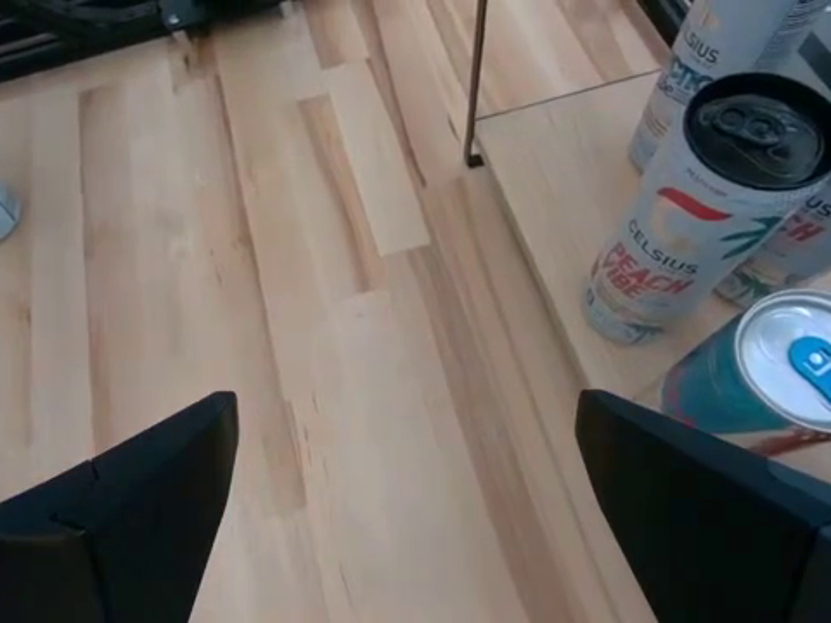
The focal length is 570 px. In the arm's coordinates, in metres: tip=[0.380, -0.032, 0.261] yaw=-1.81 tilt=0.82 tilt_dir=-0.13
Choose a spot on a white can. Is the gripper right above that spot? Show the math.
White can: pixel (740, 35)
Going straight down, the gripper lands at: (429, 536)
Gap right in the picture: about 0.165 m
Gap up in the picture: about 0.214 m
Picture right, in the arm's axes = (cos(yaw), sin(yaw)) = (cos(-1.81), sin(-1.81)) = (-0.237, -0.972)
Picture up, in the arm's axes = (-sin(yaw), cos(yaw)) = (0.972, -0.237)
Move = gap right * picture right + gap up * picture up = 0.165 * (-0.237, -0.972) + 0.214 * (0.972, -0.237) = (0.169, -0.211) m
New position = tip + move = (0.380, -0.032) + (0.169, -0.211) = (0.549, -0.243) m
Distance to move = sqrt(0.169^2 + (-0.211)^2) = 0.270 m
Lined up (within 0.02 m)? 0.270 >= 0.02, so no
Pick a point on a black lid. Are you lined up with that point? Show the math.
Black lid: pixel (764, 123)
Going straight down, the gripper lands at: (429, 536)
Gap right in the picture: about 0.132 m
Gap up in the picture: about 0.125 m
Picture right, in the arm's axes = (cos(yaw), sin(yaw)) = (cos(-1.81), sin(-1.81)) = (-0.237, -0.972)
Picture up, in the arm's axes = (-sin(yaw), cos(yaw)) = (0.972, -0.237)
Move = gap right * picture right + gap up * picture up = 0.132 * (-0.237, -0.972) + 0.125 * (0.972, -0.237) = (0.090, -0.158) m
New position = tip + move = (0.380, -0.032) + (0.090, -0.158) = (0.470, -0.190) m
Distance to move = sqrt(0.090^2 + (-0.158)^2) = 0.182 m
Lined up (within 0.02 m)? 0.182 >= 0.02, so no
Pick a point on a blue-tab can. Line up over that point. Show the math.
Blue-tab can: pixel (793, 379)
Going straight down, the gripper lands at: (429, 536)
Gap right in the picture: about 0.128 m
Gap up in the picture: about 0.034 m
Picture right, in the arm's axes = (cos(yaw), sin(yaw)) = (cos(-1.81), sin(-1.81)) = (-0.237, -0.972)
Picture up, in the arm's axes = (-sin(yaw), cos(yaw)) = (0.972, -0.237)
Move = gap right * picture right + gap up * picture up = 0.128 * (-0.237, -0.972) + 0.034 * (0.972, -0.237) = (0.003, -0.132) m
New position = tip + move = (0.380, -0.032) + (0.003, -0.132) = (0.383, -0.164) m
Distance to move = sqrt(0.003^2 + (-0.132)^2) = 0.132 m
Lined up before the move (within 0.02 m)? 0.132 >= 0.02, so no
